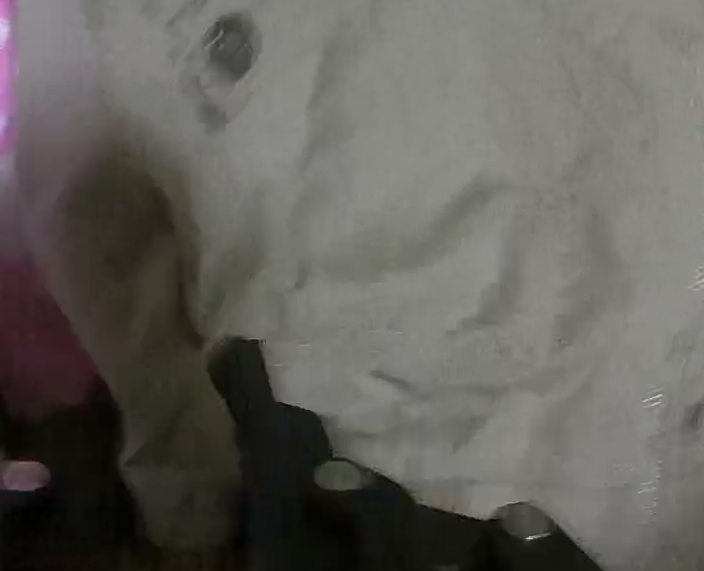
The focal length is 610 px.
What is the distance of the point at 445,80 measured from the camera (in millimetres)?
169

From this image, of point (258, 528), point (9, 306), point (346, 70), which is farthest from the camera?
point (346, 70)

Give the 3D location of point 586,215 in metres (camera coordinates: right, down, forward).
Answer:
(0.078, -0.020, 0.191)

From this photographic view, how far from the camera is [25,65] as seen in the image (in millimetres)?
120

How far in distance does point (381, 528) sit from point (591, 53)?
0.18m

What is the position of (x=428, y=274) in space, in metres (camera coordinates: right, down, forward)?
(0.020, -0.003, 0.160)

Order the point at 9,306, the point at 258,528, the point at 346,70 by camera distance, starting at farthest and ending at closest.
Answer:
the point at 346,70
the point at 9,306
the point at 258,528

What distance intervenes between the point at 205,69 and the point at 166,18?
0.055 feet

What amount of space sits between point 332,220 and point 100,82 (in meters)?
0.07

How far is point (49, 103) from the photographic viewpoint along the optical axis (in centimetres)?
12.2

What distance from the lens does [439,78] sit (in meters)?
0.17

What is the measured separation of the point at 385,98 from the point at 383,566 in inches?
4.77

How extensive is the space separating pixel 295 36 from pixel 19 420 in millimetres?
115

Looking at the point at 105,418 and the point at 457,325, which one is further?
the point at 457,325

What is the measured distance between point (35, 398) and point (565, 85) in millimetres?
180

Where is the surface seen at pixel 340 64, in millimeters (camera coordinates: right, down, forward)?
(-2, -57, 153)

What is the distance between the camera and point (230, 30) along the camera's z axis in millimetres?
141

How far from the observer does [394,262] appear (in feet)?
0.52

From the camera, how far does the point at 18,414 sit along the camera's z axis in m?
0.12

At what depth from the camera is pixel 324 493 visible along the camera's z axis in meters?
0.08

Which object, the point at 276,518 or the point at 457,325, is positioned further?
the point at 457,325

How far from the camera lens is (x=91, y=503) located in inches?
2.98
